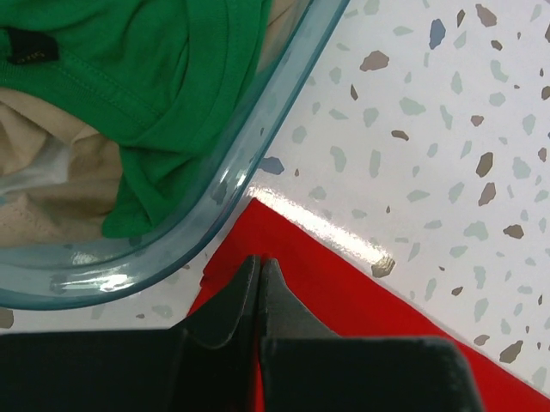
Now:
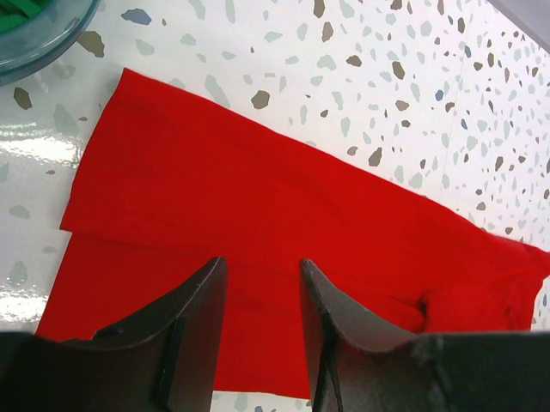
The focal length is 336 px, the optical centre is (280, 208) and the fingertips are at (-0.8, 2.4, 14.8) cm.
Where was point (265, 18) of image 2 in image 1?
[413, 174]
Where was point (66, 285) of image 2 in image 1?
out of view
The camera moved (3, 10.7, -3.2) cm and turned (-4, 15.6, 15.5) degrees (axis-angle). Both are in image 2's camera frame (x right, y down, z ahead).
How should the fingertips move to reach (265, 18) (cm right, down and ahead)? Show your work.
In image 1: (413, 174)
Lens distortion: small
Without the rotation = (413, 174) rotated by (4, -15.6, -15.5) degrees = (301, 132)
Shift in y = 132 - 18 = 114 px
Pixels from centre = 132 - 208 = -76 px
Depth = (focal length * move down - pixels from centre * move ahead) / shift = (336 * 10.7 - (-76) * (-3.2)) / 114 = (3595.2 - 243.2) / 114 = 3352 / 114 = 29.4 cm
Right of the camera: about -1.4 cm
Down from the camera: about -16.8 cm
Offset = (right, down, depth) - fingertips = (-1.4, -16.8, 29.4) - (-0.8, 2.4, 14.8) = (-0.6, -19.2, 14.6) cm
Would the fingertips close on that exact spot? no
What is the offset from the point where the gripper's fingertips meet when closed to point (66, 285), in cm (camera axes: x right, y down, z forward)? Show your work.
In image 1: out of view, so can't triangulate
Depth: about 22.6 cm
Right of the camera: about -14.6 cm
Down from the camera: about 5.2 cm
Offset = (right, down, depth) - fingertips = (-14.6, 5.2, 22.6) - (-0.8, 2.4, 14.8) = (-13.8, 2.8, 7.8) cm
Would the fingertips close on that exact spot? no
